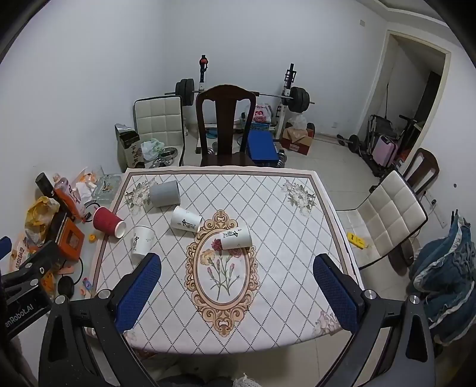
Sanity check: how long is the small white cup at 238,237 really?
It measures roughly 86 mm.
Compute the norm of the vector from the small white cup at 238,237 to the grey cup at 164,194.
It comes to 289 mm.
Ignore everything else; how wide is the small white cup at 238,237?
59 mm
